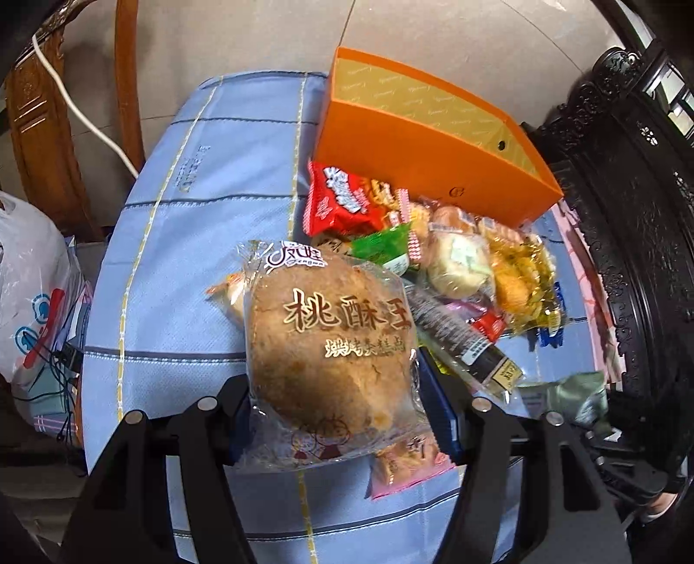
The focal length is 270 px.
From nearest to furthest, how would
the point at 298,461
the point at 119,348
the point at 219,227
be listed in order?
the point at 298,461 < the point at 119,348 < the point at 219,227

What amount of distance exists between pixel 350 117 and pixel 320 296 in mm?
179

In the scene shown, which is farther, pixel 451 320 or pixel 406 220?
pixel 406 220

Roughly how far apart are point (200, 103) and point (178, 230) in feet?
0.83

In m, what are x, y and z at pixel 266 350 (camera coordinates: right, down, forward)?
(-0.026, 0.021, 0.084)

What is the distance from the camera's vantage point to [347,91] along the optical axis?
337 mm

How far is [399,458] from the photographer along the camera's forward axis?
171 millimetres

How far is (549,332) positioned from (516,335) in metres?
0.04

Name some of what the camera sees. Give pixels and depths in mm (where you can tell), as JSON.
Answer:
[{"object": "plastic bag", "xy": [31, 295]}, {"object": "clear wrapper", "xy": [330, 347]}, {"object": "blue checked cloth", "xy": [187, 269], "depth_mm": 206}, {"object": "wooden chair", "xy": [39, 130]}]

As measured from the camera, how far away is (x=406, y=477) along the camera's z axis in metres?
0.17

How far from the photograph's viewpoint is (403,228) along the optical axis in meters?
0.21

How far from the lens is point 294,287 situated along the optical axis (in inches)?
3.80

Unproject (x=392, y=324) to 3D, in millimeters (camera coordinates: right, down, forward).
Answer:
(20, 16, 107)

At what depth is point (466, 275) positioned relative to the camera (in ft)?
0.68

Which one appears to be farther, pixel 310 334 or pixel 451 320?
pixel 451 320

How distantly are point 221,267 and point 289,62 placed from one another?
0.39 meters

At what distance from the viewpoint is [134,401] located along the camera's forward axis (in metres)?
0.15

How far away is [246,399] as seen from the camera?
0.260 ft
